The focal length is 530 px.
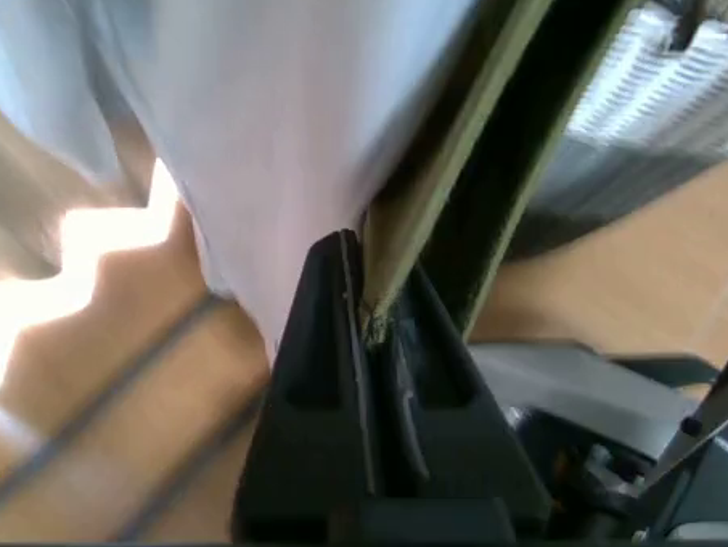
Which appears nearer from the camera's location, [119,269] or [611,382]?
[611,382]

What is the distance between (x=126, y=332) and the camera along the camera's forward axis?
0.701m

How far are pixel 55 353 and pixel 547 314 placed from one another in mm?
728

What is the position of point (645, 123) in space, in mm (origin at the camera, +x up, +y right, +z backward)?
(147, 273, -529)

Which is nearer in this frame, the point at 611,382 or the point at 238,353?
the point at 611,382

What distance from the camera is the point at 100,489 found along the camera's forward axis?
621mm

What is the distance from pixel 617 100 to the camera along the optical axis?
1.705 feet

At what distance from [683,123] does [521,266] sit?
37.4 centimetres

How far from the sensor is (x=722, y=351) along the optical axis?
844mm

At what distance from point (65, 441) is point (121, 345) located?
141 mm

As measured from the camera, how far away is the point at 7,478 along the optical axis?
61.1 cm

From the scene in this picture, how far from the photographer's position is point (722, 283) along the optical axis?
35.13 inches

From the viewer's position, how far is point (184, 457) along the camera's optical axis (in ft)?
2.138

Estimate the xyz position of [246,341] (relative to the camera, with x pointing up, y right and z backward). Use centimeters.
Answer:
(-9.8, -17.0, -73.3)

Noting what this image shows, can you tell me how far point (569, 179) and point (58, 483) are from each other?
72.7 centimetres

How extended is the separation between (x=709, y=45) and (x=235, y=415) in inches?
25.21

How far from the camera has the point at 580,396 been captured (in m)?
0.497

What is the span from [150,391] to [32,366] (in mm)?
164

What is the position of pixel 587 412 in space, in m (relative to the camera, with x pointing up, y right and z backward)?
(-0.127, 0.202, -0.493)

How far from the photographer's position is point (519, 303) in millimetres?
843
